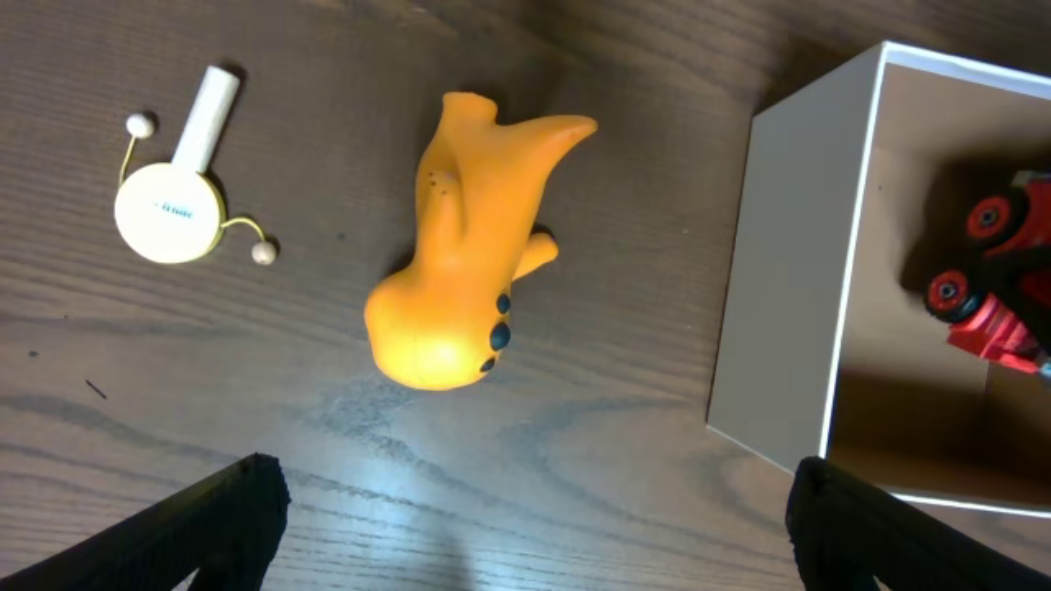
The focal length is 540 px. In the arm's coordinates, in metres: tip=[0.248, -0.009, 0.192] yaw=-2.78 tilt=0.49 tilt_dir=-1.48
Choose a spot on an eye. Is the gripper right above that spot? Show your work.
Eye: at (501, 334)
Going straight down, the gripper lands at: (480, 374)
Error right in the picture ~ 0.009 m
Error up in the picture ~ 0.018 m
Picture right, in the arm's axes = (cos(yaw), sin(yaw)) = (cos(-2.78), sin(-2.78)) = (-0.935, -0.354)
Picture up, in the arm's axes = (-sin(yaw), cos(yaw)) = (0.354, -0.935)
Move = error right * picture right + error up * picture up = 0.009 * (-0.935, -0.354) + 0.018 * (0.354, -0.935) = (-0.002, -0.020) m
Target = tip + move = (0.248, -0.009) + (-0.002, -0.020) = (0.246, -0.029) m
Length of the move = sqrt((-0.002)**2 + (-0.020)**2) = 0.02010 m
Lined up (within 0.02 m)? 0.02010 >= 0.02, so no
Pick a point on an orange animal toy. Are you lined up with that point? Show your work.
Orange animal toy: at (439, 304)
Going straight down, the gripper lands at: (480, 374)
Error right in the picture ~ -0.019 m
Error up in the picture ~ 0.032 m
Picture right, in the arm's axes = (cos(yaw), sin(yaw)) = (cos(-2.78), sin(-2.78)) = (-0.935, -0.354)
Picture up, in the arm's axes = (-sin(yaw), cos(yaw)) = (0.354, -0.935)
Move = error right * picture right + error up * picture up = -0.019 * (-0.935, -0.354) + 0.032 * (0.354, -0.935) = (0.029, -0.023) m
Target = tip + move = (0.248, -0.009) + (0.029, -0.023) = (0.277, -0.032) m
Length of the move = sqrt(0.029**2 + (-0.023)**2) = 0.037 m
Lined up (within 0.02 m)? 0.037 >= 0.02, so no
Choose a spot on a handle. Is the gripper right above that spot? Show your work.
Handle: at (214, 100)
Going straight down, the gripper lands at: (480, 374)
Error right in the picture ~ -0.134 m
Error up in the picture ~ 0.133 m
Picture right, in the arm's axes = (cos(yaw), sin(yaw)) = (cos(-2.78), sin(-2.78)) = (-0.935, -0.354)
Picture up, in the arm's axes = (-sin(yaw), cos(yaw)) = (0.354, -0.935)
Move = error right * picture right + error up * picture up = -0.134 * (-0.935, -0.354) + 0.133 * (0.354, -0.935) = (0.172, -0.077) m
Target = tip + move = (0.248, -0.009) + (0.172, -0.077) = (0.420, -0.086) m
Length of the move = sqrt(0.172**2 + (-0.077)**2) = 0.188 m
Lined up (within 0.02 m)? 0.188 >= 0.02, so no
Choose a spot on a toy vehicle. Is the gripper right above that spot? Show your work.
Toy vehicle: at (991, 297)
Going straight down, the gripper lands at: (480, 374)
Error right in the picture ~ 0.259 m
Error up in the picture ~ 0.038 m
Picture right, in the arm's axes = (cos(yaw), sin(yaw)) = (cos(-2.78), sin(-2.78)) = (-0.935, -0.354)
Picture up, in the arm's axes = (-sin(yaw), cos(yaw)) = (0.354, -0.935)
Move = error right * picture right + error up * picture up = 0.259 * (-0.935, -0.354) + 0.038 * (0.354, -0.935) = (-0.229, -0.127) m
Target = tip + move = (0.248, -0.009) + (-0.229, -0.127) = (0.019, -0.136) m
Length of the move = sqrt((-0.229)**2 + (-0.127)**2) = 0.262 m
Lined up (within 0.02 m)? 0.262 >= 0.02, so no
